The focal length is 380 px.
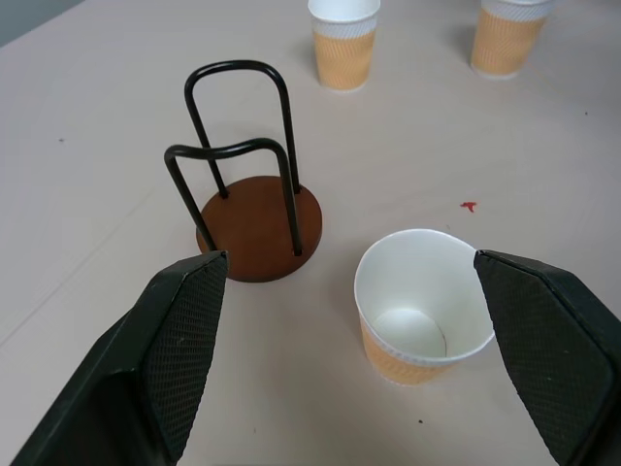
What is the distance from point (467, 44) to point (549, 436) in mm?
489

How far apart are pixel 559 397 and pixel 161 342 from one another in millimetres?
72

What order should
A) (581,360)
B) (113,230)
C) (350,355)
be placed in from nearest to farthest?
(581,360) → (350,355) → (113,230)

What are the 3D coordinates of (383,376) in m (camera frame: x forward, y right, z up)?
(0.249, 0.047, -0.092)

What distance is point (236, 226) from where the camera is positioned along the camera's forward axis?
0.324 metres

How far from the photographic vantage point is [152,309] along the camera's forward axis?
6.8 cm

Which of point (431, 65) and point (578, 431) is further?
point (431, 65)

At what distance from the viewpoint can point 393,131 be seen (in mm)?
382

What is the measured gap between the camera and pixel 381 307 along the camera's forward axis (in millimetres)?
259

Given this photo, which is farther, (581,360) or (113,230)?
(113,230)

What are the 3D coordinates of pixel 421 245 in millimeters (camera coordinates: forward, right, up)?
(213, 61, -6)

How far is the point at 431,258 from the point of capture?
217mm

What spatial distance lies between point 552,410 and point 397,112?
0.368 metres

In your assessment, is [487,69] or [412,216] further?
[487,69]

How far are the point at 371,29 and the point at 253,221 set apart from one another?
0.736 feet

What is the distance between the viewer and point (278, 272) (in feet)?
0.970

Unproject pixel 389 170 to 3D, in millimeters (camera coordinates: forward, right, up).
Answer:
(353, 72, 60)

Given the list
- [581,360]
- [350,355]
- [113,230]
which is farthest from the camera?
[113,230]

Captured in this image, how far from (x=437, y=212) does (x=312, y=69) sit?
0.794 ft

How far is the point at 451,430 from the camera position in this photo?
23.0 centimetres

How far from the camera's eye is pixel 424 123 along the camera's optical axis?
0.385m

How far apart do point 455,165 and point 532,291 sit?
296 millimetres

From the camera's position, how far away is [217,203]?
341 millimetres
